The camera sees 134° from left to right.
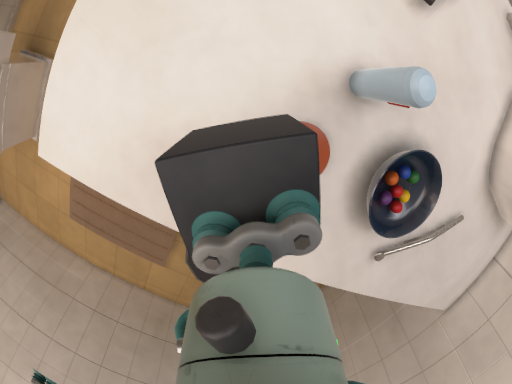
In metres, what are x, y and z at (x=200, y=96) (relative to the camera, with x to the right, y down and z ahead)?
(-0.078, -0.133, 0.280)

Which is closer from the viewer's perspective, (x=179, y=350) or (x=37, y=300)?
(x=179, y=350)

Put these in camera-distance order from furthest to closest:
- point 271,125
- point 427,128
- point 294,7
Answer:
point 427,128
point 294,7
point 271,125

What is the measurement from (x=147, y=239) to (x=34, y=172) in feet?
3.720

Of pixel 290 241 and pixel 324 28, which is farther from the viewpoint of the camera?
pixel 324 28

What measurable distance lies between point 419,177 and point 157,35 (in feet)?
1.637

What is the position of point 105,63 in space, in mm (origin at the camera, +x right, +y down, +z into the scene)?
(-232, -198, 241)

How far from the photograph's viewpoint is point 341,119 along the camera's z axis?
0.987 feet

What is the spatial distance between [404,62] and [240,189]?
35.4cm

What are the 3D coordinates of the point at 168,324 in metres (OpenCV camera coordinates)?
(-0.711, 1.076, 1.457)

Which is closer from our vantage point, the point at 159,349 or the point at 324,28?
the point at 324,28

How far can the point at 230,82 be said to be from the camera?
273mm

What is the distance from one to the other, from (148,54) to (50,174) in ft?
5.256

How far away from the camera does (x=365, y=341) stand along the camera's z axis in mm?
1002

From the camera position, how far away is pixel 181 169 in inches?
4.47

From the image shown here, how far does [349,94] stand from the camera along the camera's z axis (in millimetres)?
284

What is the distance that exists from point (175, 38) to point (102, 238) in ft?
5.359

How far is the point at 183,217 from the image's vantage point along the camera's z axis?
0.417 ft

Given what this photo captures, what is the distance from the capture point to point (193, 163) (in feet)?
0.369

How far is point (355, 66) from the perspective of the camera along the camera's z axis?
0.264 meters

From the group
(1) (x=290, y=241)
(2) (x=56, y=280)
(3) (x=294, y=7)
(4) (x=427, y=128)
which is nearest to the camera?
(1) (x=290, y=241)

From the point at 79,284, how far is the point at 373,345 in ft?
7.023

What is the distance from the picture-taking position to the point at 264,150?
11.1 centimetres
